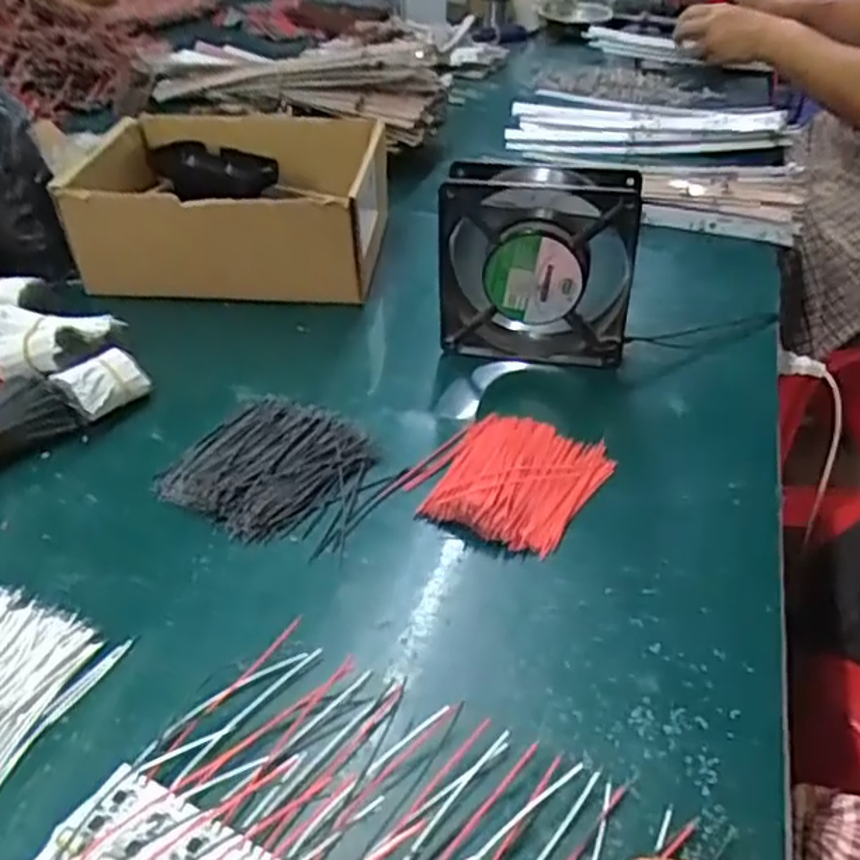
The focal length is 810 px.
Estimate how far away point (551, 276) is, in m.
0.502
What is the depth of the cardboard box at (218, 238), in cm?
65.0
